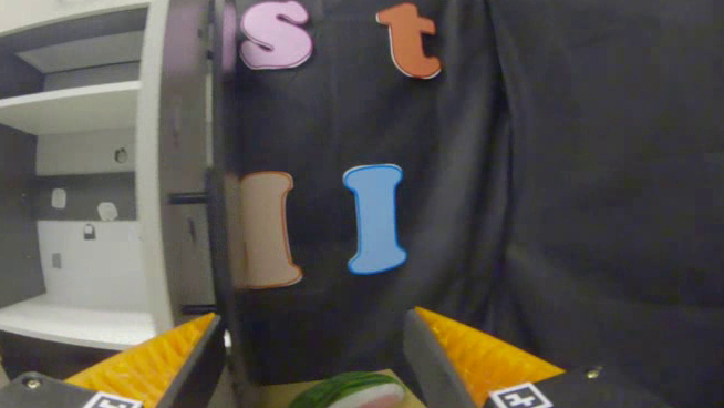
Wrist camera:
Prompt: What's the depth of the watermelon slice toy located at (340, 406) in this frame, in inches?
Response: Around 24.9 in

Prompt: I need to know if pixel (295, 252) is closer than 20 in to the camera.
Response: Nope

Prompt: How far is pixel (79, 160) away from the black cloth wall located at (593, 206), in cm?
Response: Around 124.8 cm

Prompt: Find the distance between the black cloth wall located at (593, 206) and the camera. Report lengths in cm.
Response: Around 77.5 cm

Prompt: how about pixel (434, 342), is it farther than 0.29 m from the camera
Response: Nope

